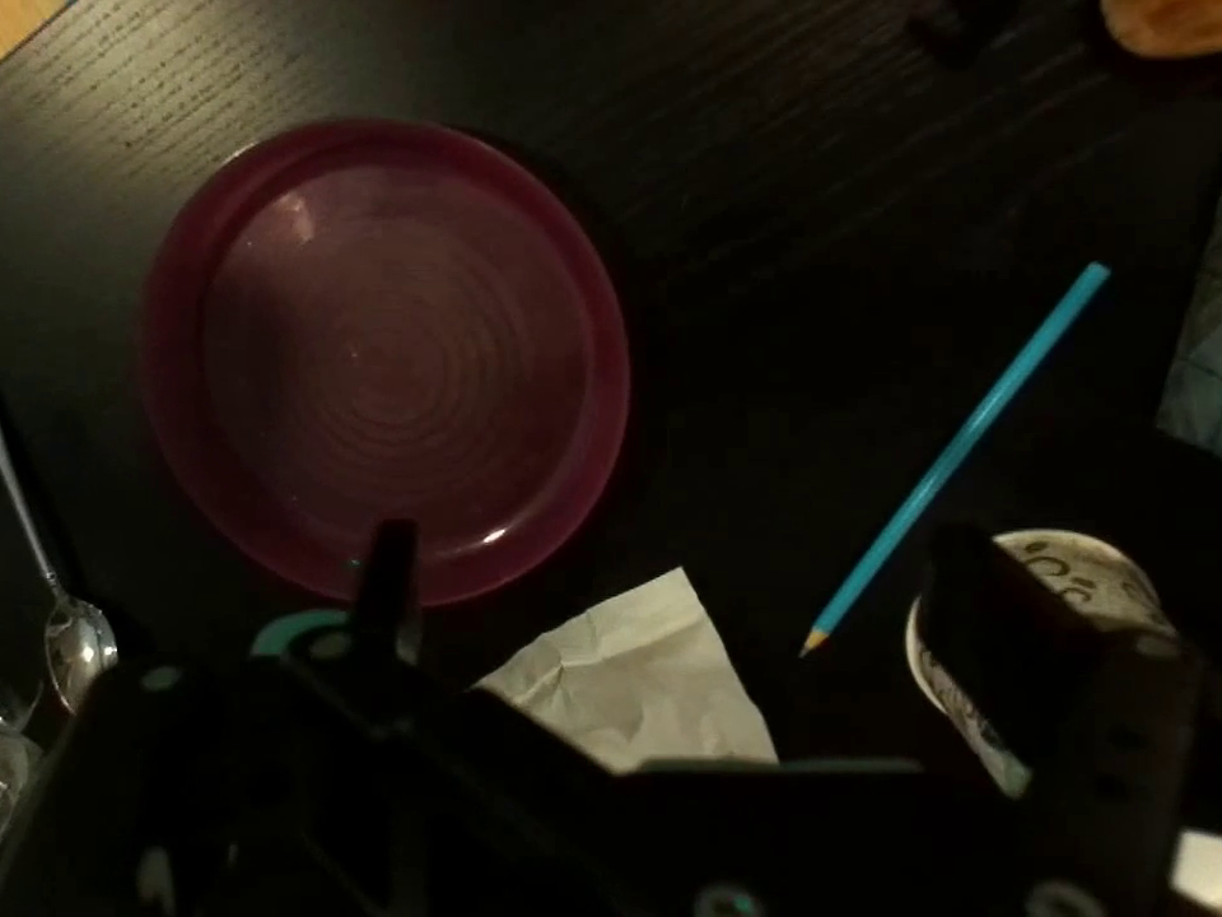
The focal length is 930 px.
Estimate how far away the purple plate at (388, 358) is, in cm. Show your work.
True span ≈ 18.7 cm
Edge pixels: (142, 348), (630, 375)
Span in the image = √((630 − 142)² + (375 − 348)²) = 489 px
Depth = focal length × true span / span in the image = 930 × 18.7 / 489 = 35.6 cm
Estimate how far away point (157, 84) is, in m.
0.346
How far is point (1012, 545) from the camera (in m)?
0.342
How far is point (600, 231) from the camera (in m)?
0.335
